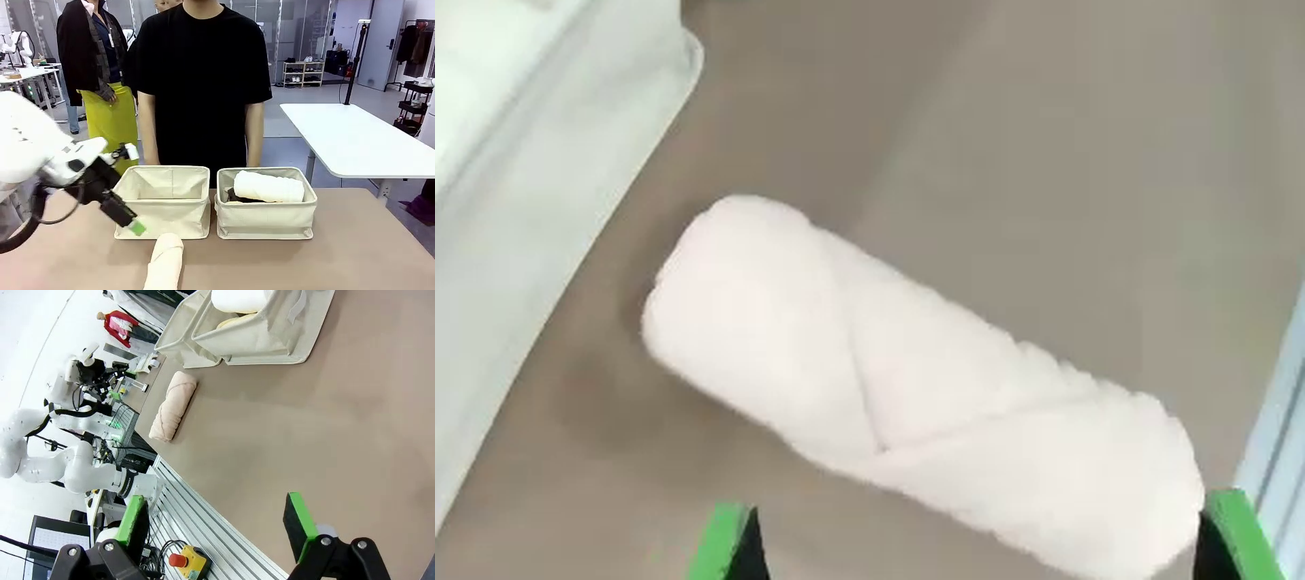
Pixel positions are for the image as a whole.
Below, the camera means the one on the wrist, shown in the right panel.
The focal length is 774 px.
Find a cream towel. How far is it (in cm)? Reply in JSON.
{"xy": [918, 397], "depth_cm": 26.4}
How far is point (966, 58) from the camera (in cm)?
35.7
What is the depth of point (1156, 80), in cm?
38.7
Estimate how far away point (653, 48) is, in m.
0.263
